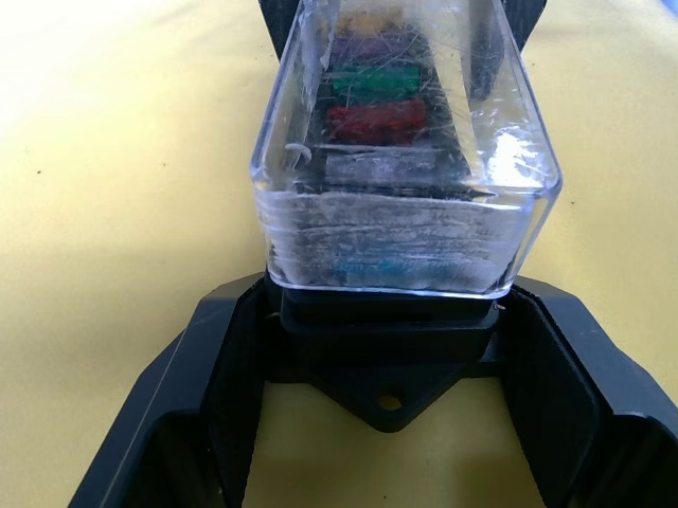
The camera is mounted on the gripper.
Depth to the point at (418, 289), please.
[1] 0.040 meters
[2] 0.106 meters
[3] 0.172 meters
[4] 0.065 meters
4
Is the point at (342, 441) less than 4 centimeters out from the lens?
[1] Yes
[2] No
2
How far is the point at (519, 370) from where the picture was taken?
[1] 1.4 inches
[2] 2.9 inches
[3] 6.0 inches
2
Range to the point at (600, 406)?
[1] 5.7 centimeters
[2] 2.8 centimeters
1
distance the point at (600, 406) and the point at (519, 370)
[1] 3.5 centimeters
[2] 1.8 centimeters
2
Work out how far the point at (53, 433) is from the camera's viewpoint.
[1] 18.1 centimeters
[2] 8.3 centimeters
2
